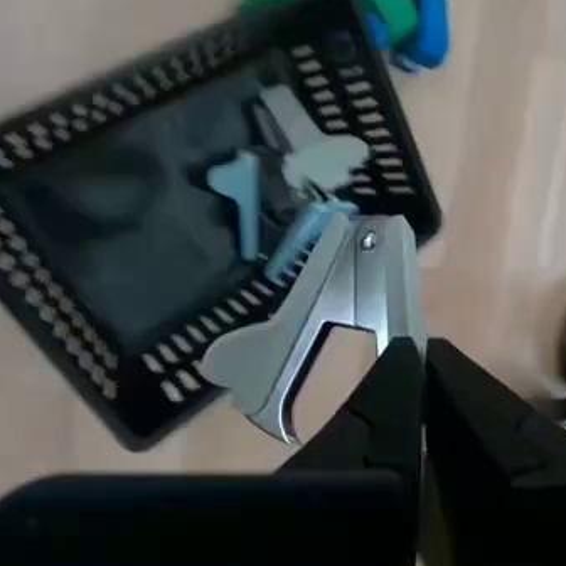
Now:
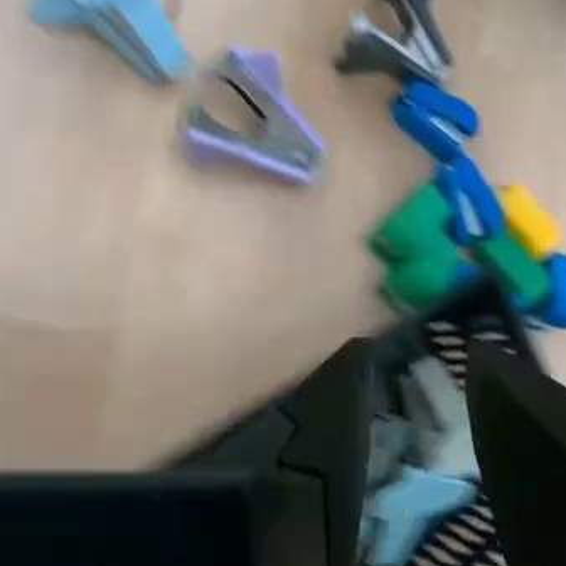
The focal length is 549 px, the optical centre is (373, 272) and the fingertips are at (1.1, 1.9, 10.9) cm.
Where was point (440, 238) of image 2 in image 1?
out of view
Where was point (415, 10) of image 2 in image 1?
out of view
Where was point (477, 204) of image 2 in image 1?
out of view
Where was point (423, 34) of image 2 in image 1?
out of view
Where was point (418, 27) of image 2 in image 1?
out of view
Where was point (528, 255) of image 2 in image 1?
out of view
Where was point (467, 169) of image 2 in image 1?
out of view
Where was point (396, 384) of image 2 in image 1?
[253, 116]
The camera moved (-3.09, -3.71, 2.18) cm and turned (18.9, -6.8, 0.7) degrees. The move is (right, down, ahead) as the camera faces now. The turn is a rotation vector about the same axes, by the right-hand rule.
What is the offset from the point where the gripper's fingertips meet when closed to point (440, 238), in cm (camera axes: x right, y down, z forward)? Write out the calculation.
Match in image 1: out of view, so can't triangulate
Estimated depth: about 23.4 cm
Right of the camera = (x - centre x) * depth / focal length = (440 - 373) * 23.4 / 549 = 2.9 cm
Down from the camera = (y - centre y) * depth / focal length = (238 - 272) * 23.4 / 549 = -1.4 cm
From the fingertips = (right, down, depth) - fingertips = (2.9, -1.4, 23.4) - (1.1, 1.9, 10.9) = (1.8, -3.3, 12.5) cm
Would closing now pinch that exact spot? no
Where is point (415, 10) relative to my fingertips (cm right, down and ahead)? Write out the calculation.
Match in image 1: out of view, so can't triangulate
Estimated depth: about 23.7 cm
Right of the camera = (x - centre x) * depth / focal length = (415 - 373) * 23.7 / 549 = 1.8 cm
Down from the camera = (y - centre y) * depth / focal length = (10 - 272) * 23.7 / 549 = -11.3 cm
From the fingertips = (right, down, depth) - fingertips = (1.8, -11.3, 23.7) - (1.1, 1.9, 10.9) = (0.7, -13.2, 12.8) cm
Would closing now pinch that exact spot? no
